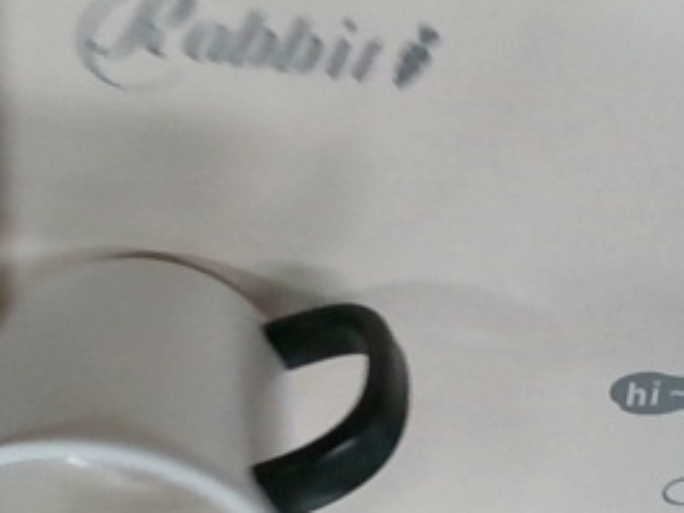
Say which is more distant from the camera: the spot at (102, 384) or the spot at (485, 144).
Looks like the spot at (485, 144).
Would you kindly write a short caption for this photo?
A white mug with a black handle on a pale surface printed with grey lettering.
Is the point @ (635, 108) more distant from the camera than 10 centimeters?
yep
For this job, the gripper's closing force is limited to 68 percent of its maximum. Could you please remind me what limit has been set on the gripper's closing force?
The closing force is limited to 68 percent of its maximum.
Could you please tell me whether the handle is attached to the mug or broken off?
Attached to the mug
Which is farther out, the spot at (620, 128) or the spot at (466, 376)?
The spot at (466, 376), it's more distant.
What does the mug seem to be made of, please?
Probably glazed ceramic
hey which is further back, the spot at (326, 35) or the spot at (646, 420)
It's the spot at (646, 420).
